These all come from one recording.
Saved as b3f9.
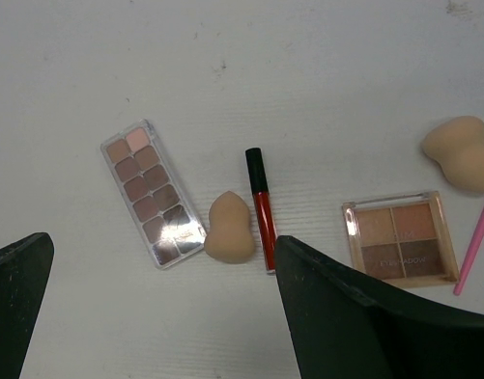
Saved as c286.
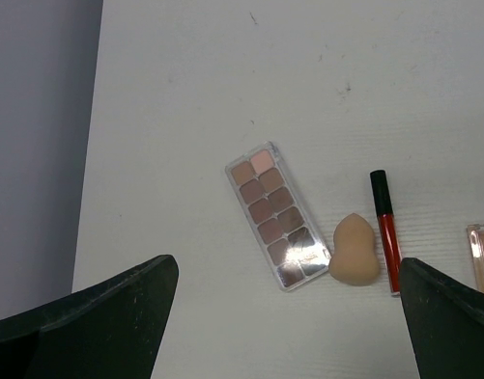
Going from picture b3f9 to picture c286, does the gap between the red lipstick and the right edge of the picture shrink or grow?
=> Shrink
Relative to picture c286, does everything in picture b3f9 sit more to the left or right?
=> Left
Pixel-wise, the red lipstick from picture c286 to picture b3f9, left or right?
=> Left
